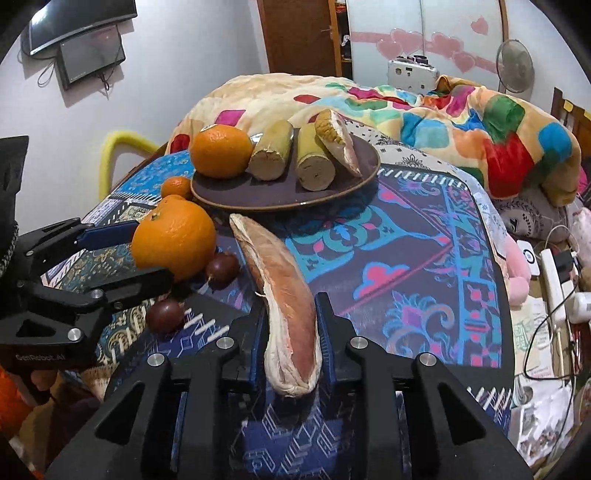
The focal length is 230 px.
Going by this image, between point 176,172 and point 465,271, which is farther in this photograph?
point 176,172

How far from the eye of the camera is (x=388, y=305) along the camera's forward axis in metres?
0.119

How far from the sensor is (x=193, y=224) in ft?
0.438

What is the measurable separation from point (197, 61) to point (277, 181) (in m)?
1.904

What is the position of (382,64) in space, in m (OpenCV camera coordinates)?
(0.754, -1.454, 1.300)

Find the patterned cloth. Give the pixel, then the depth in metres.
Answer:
[406,258], 0.139 metres

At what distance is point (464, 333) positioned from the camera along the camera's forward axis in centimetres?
9.5

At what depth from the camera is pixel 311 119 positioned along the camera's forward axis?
1.345 ft

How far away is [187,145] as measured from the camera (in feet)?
2.066

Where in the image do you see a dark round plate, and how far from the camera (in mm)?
(266, 196), 198 mm

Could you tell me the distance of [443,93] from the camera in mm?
664

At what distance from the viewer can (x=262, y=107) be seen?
0.528m

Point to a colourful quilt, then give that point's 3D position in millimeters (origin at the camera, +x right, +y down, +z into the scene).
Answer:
(462, 122), at (524, -370, 465)

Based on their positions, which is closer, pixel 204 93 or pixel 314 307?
pixel 314 307

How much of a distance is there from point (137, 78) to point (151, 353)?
1.580 m

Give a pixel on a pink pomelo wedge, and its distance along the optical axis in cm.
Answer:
(284, 295), 9.7 cm

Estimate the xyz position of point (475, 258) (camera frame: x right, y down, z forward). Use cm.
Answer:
(13.7, 1.0, 12.6)

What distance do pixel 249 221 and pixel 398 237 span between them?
0.347 feet

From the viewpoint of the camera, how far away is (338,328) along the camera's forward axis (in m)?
0.086

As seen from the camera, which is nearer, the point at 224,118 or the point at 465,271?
the point at 465,271

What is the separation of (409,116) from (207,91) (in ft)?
5.754
